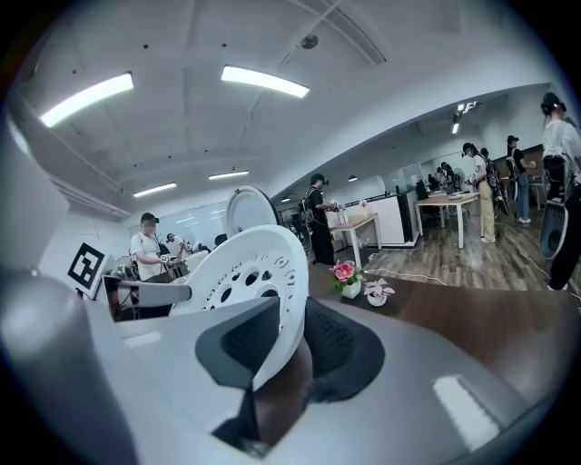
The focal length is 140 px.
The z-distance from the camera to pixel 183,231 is 4.0 m.
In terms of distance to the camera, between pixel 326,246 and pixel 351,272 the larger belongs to pixel 326,246.
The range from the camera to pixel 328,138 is 2.7 m.
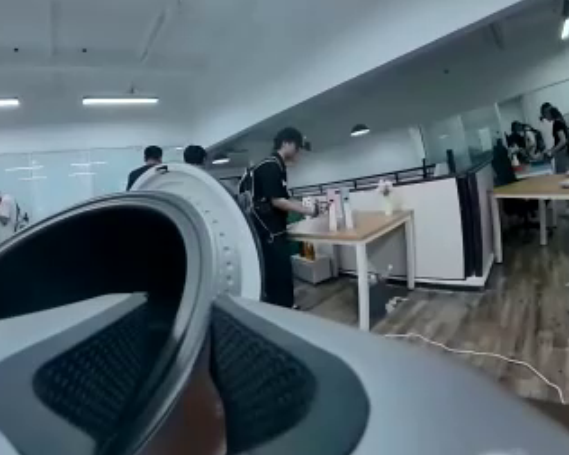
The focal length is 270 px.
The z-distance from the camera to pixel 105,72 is 3.4 m.
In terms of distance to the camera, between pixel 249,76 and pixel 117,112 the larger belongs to pixel 117,112.
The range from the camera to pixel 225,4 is 2.8 m.
